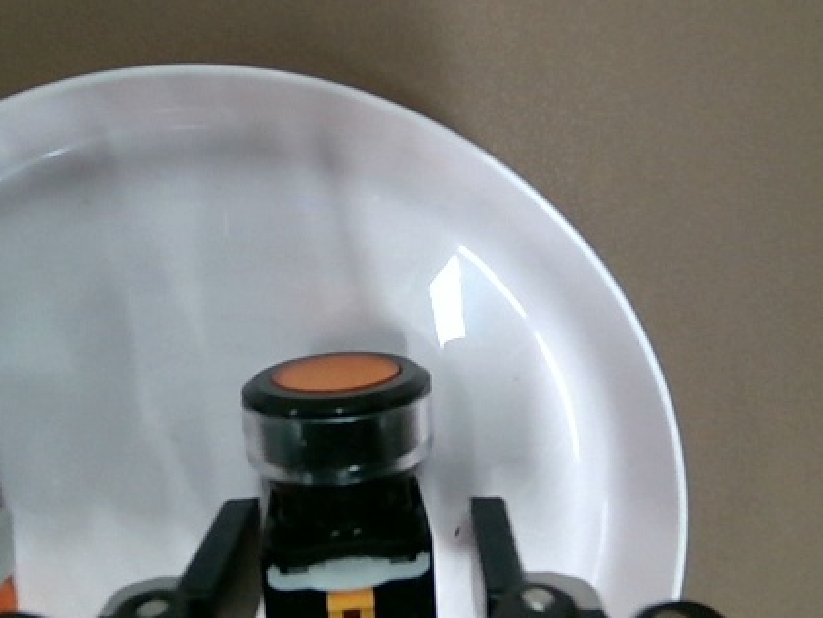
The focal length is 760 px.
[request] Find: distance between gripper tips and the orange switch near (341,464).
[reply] 0.048 metres
